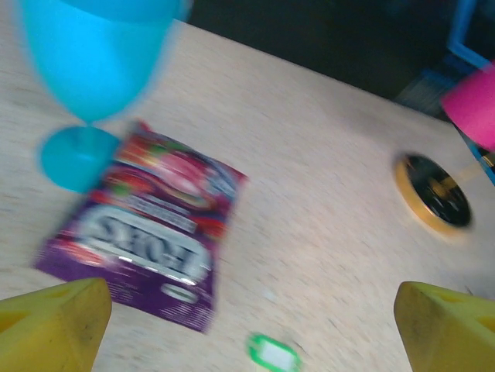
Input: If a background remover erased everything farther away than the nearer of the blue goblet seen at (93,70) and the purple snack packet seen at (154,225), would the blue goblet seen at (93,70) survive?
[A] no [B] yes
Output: [B] yes
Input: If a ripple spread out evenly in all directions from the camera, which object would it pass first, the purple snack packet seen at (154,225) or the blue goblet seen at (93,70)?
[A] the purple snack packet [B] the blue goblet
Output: [B] the blue goblet
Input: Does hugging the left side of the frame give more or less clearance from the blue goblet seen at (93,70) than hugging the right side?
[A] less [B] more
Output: [A] less
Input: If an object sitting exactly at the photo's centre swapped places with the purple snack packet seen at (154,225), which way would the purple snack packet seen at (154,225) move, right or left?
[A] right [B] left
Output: [A] right
